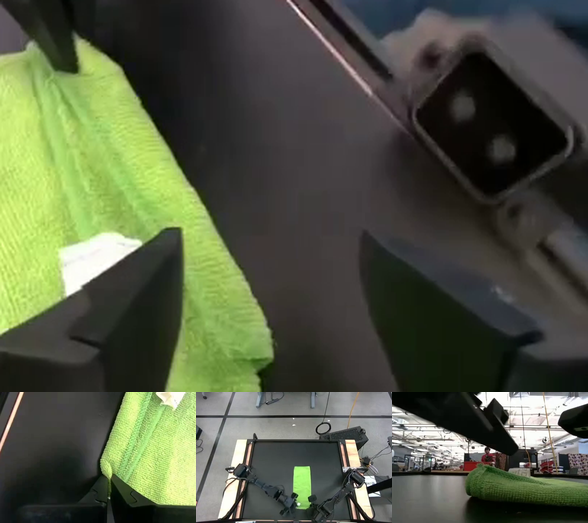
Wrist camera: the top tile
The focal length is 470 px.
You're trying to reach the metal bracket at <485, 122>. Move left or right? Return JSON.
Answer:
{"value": "right"}
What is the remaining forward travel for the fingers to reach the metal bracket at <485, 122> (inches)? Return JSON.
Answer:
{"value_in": 1.7}
